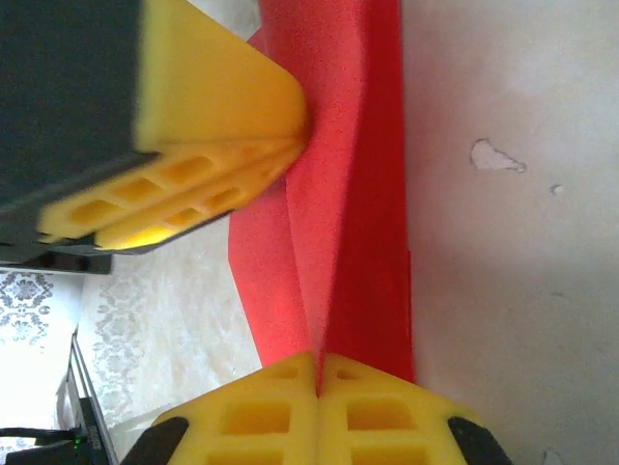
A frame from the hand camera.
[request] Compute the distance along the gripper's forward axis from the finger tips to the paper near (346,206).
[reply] Still 2.1 cm.
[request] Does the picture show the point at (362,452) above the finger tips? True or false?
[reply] False.
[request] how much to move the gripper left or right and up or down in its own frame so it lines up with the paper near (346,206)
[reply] Go 0.7 cm to the right and 3.3 cm up.
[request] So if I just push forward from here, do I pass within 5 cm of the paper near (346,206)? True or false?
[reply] true
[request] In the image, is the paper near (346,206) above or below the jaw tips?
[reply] In the image, the paper near (346,206) is above the jaw tips.
